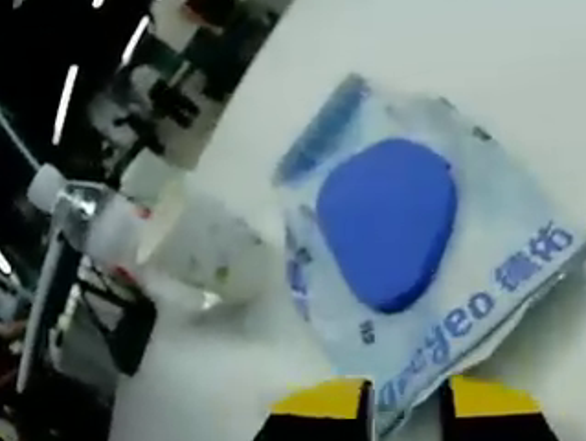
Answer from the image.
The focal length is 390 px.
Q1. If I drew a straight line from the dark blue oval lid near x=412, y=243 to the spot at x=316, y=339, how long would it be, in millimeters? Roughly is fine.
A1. 77

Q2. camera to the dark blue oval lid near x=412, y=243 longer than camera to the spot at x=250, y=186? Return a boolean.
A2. false

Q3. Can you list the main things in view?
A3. Wipes packet, clear plastic bottle, paper cup, white table, gripper tips

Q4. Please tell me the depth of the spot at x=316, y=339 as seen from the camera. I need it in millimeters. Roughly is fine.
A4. 197

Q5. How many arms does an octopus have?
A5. An octopus has eight arms.

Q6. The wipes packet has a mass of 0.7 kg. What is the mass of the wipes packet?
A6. The wipes packet has a mass of 0.7 kg.

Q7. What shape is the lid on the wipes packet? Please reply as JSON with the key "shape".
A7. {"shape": "rounded triangle"}

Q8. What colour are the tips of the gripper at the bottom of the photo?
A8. The gripper tips are yellow and black.

